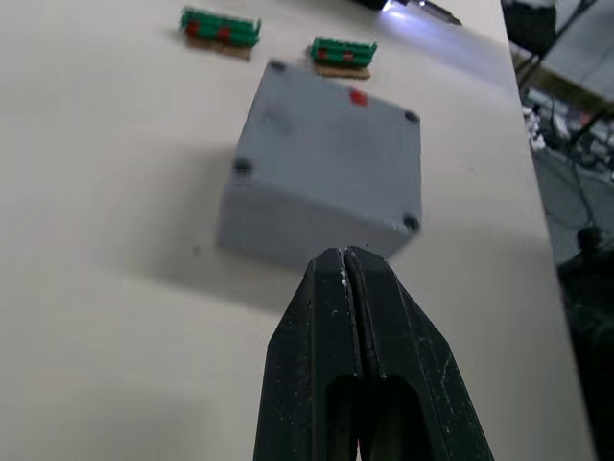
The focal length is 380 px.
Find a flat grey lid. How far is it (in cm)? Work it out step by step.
Location: (331, 129)
Endpoints: (248, 117), (419, 172)
Span in pixels = √((419 - 248)² + (172 - 117)²) = 180 px
Physical span ≈ 6.9 cm
Distance from the camera = focal length · physical span / span in pixels = 380 · 6.9 / 180 = 14.6 cm
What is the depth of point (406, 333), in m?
0.06
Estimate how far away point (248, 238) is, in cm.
14.8
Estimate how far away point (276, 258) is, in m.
0.16
